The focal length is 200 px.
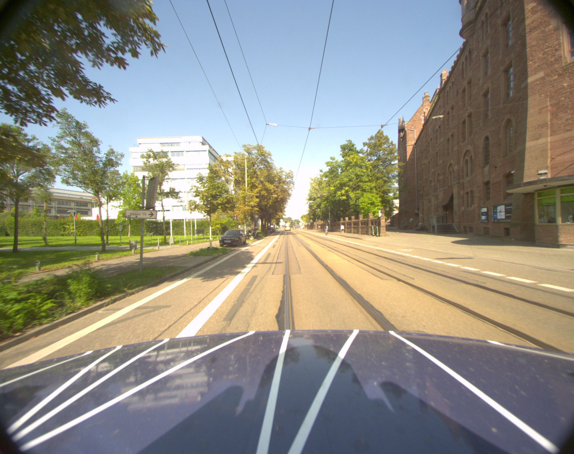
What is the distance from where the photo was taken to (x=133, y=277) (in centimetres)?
709

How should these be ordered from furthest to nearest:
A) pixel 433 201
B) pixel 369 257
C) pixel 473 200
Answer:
1. pixel 433 201
2. pixel 473 200
3. pixel 369 257

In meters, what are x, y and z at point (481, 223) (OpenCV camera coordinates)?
(17.38, -0.51, 18.15)

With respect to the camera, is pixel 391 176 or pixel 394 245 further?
pixel 391 176

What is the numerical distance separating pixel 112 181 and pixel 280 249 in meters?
18.4

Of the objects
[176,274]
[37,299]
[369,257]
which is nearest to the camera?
[37,299]

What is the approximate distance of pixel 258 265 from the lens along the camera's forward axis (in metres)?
9.15

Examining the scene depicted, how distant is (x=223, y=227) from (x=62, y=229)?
31.4 meters

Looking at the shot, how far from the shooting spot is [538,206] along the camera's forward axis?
33.5 ft

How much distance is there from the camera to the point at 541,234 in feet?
32.9

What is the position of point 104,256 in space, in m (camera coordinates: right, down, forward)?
(-10.42, 1.54, 11.45)

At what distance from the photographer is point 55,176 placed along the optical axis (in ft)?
37.2

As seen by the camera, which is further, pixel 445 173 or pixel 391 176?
pixel 391 176

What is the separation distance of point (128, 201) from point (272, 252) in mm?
31409

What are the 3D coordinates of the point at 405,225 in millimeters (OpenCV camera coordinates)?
(31062, -1084, 53286)

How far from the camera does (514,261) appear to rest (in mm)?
8339

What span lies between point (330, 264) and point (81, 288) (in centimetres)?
764

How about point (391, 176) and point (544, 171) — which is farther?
point (391, 176)

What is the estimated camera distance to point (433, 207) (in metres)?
32.8

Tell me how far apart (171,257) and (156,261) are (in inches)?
48.8

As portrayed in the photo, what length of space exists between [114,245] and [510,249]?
29610 mm

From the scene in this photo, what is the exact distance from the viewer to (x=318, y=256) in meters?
11.0

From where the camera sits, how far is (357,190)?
139ft
